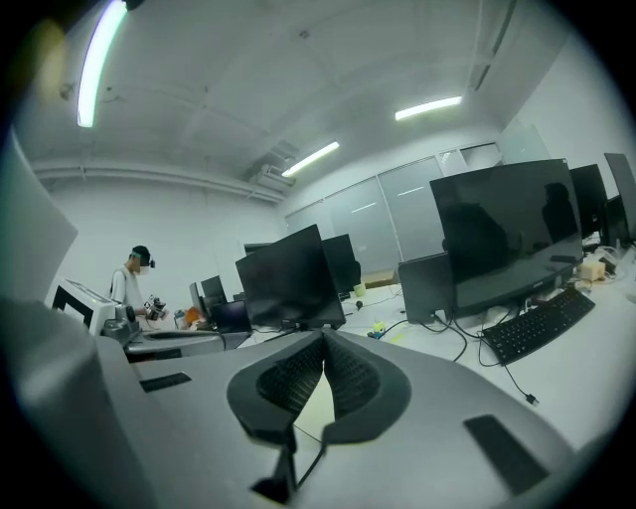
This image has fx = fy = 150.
depth from camera for pixel [448, 279]
Report lengths in metres. Number only.
Answer:
0.43
What's the range from the camera to pixel [328, 237], in metres? Number only.
Answer:
3.51
Distance of pixel [306, 224] from camera < 9.1m? Answer yes or no.
Answer:
yes
At what distance from the camera does pixel [429, 158] appear, in metres? Number only.
Answer:
2.31
